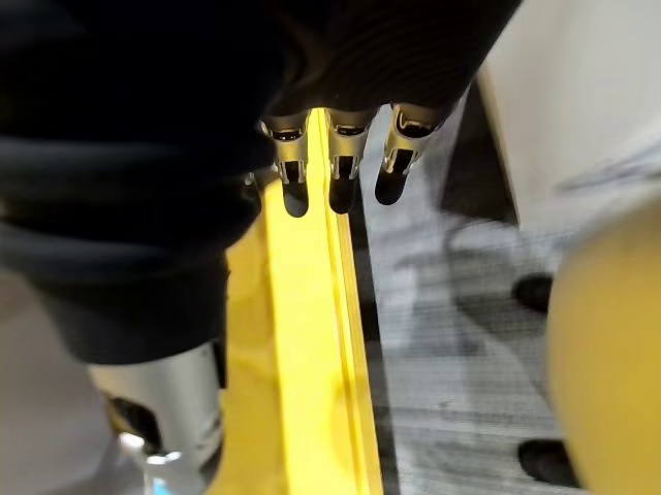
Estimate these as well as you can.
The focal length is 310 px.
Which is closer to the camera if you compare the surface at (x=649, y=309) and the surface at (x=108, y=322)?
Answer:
the surface at (x=108, y=322)
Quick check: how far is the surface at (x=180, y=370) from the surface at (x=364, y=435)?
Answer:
44.3 cm
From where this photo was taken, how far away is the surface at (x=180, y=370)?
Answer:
6.4 cm
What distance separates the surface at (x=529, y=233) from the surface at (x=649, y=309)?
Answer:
41.5 cm
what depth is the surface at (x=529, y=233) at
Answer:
48.9 cm
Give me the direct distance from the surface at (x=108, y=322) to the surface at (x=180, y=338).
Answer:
1.3 cm
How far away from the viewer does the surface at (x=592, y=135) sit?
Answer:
20.7 cm
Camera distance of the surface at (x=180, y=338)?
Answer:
6.1 cm
